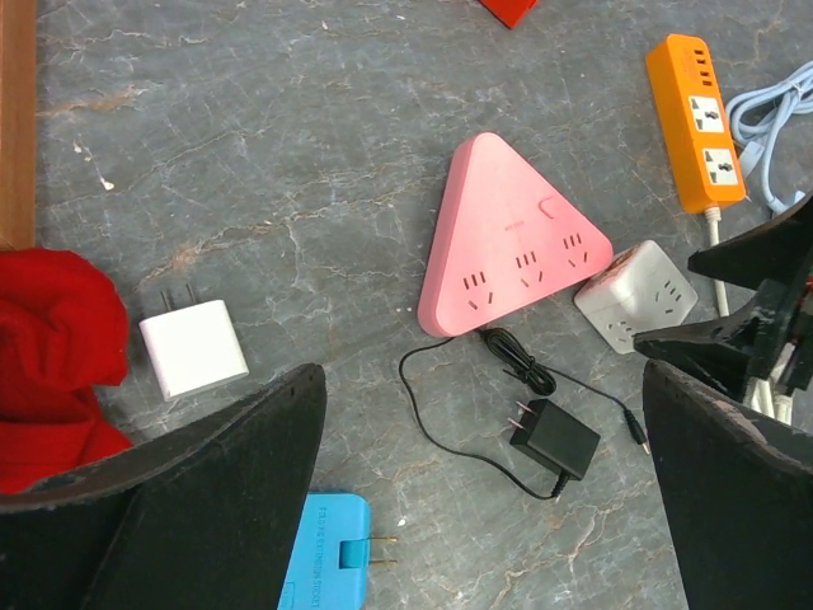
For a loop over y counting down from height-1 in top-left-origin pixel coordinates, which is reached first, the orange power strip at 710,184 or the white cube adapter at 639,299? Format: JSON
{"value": "the white cube adapter"}
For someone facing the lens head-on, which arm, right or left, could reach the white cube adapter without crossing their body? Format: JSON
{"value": "left"}
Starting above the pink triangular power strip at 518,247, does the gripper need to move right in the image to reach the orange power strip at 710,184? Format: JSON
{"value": "yes"}
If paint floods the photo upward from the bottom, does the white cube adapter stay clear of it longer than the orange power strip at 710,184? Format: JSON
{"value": "no"}
